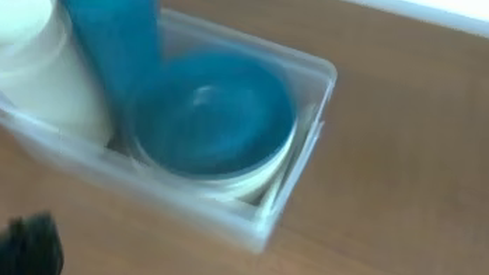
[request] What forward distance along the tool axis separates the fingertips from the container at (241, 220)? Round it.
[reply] about 9 inches
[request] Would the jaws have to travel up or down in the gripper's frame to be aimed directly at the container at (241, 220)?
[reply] down
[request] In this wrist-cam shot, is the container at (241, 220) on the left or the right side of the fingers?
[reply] left
